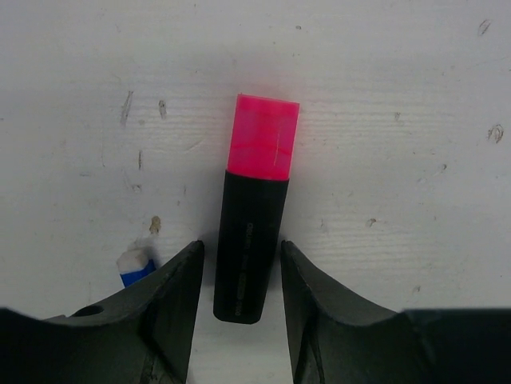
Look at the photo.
Tell me the distance between the camera and the pink cap at (263, 136). In cm, please. A rough figure will do. Spell it out.
Answer: twelve centimetres
At what distance from the camera does the black highlighter barrel at (249, 241) appear? In cm, please. A rough figure will do. Spell it out.
Answer: thirteen centimetres
